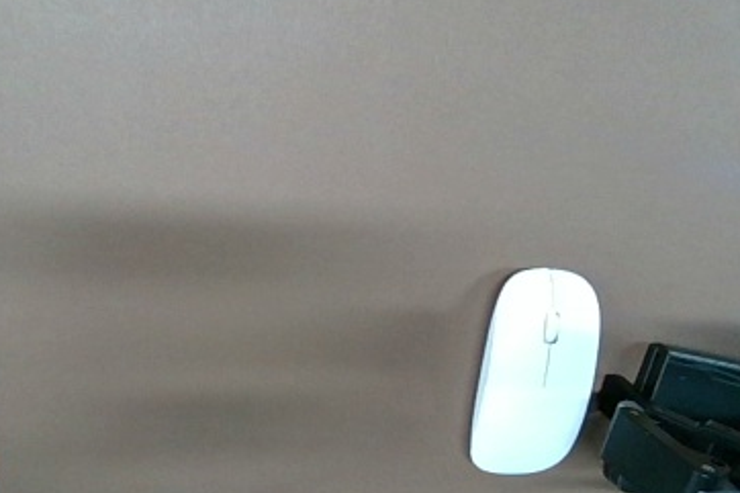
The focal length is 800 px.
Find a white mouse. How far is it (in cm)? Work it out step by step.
Pixel: (544, 332)
Edge pixels: (519, 473), (557, 270)
Size in pixels = √((557 - 519)² + (473 - 270)²) = 207 px
Real size ≈ 11.0 cm
Distance from the camera = focal length × real size / size in pixels = 800 × 11.0 / 207 = 42.5 cm
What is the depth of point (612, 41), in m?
0.370
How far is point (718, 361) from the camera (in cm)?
41.2
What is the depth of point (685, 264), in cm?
41.1
